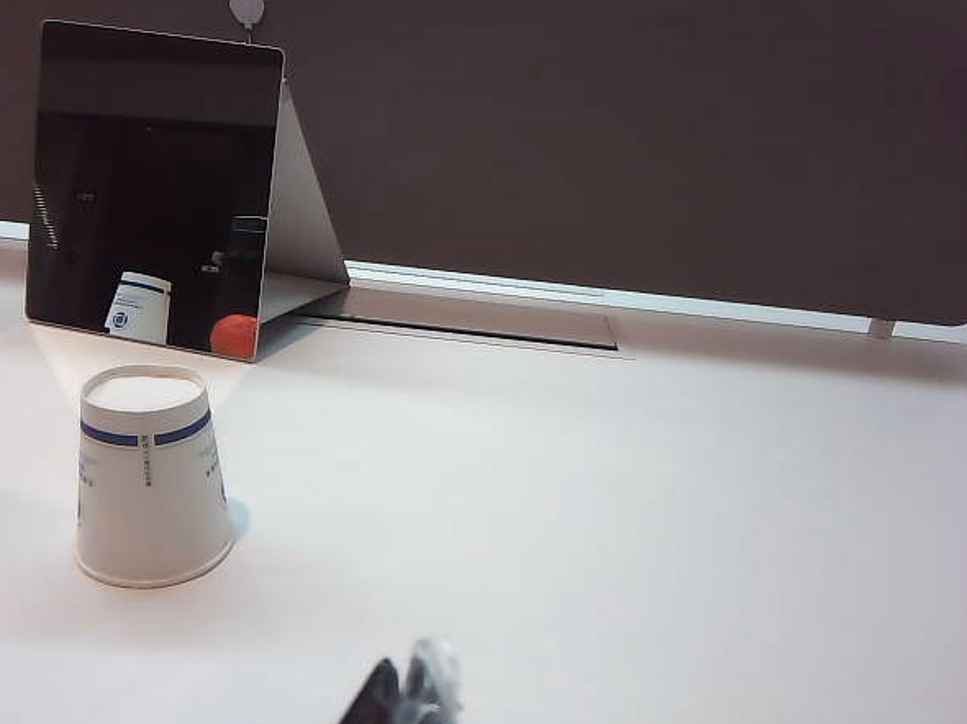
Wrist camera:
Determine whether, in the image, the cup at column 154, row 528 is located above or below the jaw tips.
Above

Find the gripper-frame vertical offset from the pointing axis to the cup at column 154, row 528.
15.4 cm down

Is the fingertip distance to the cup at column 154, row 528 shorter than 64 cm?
Yes

